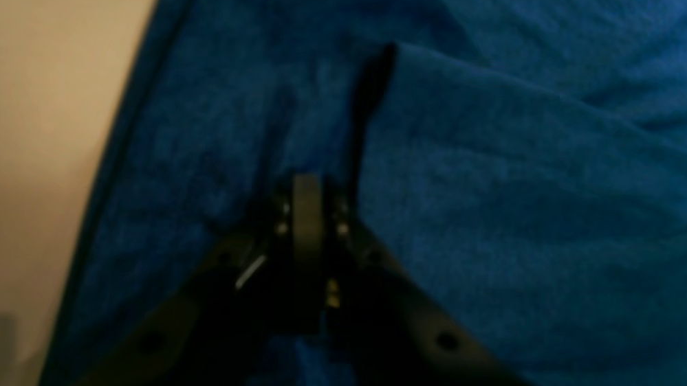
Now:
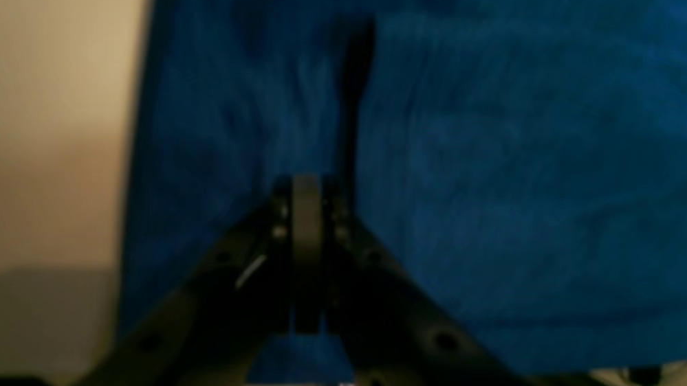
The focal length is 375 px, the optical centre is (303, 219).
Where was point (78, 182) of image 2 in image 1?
[26, 188]
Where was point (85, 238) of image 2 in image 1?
[28, 263]
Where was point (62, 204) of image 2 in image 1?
[0, 216]
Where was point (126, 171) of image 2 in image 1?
[95, 180]
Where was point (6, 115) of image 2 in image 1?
out of view
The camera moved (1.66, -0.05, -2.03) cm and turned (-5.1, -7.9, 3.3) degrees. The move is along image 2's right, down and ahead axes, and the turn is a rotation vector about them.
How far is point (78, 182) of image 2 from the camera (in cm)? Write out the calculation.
Same point in image 1: (26, 188)
Lens distortion: small
With the camera's turn undone = (26, 188) rotated by (5.1, 7.9, -3.3) degrees = (95, 172)
Shift in x = 95 - 78 = 17 px
Pixels from centre = 95 - 303 = -208 px
Depth = (focal length × move right - pixels from centre × move ahead) / shift = (375 × 1.66 - (-208) × (-2.03)) / 17 = (622.5 - 422.24) / 17 = 200.26 / 17 = 11.8 cm
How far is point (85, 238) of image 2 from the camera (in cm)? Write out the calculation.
Same point in image 1: (28, 263)
Lens distortion: small
With the camera's turn undone = (28, 263) rotated by (5.1, 7.9, -3.3) degrees = (104, 240)
Shift in x = 104 - 85 = 19 px
Pixels from centre = 104 - 303 = -199 px
Depth = (focal length × move right - pixels from centre × move ahead) / shift = (375 × 1.66 - (-199) × (-2.03)) / 19 = (622.5 - 403.97) / 19 = 218.53 / 19 = 11.5 cm
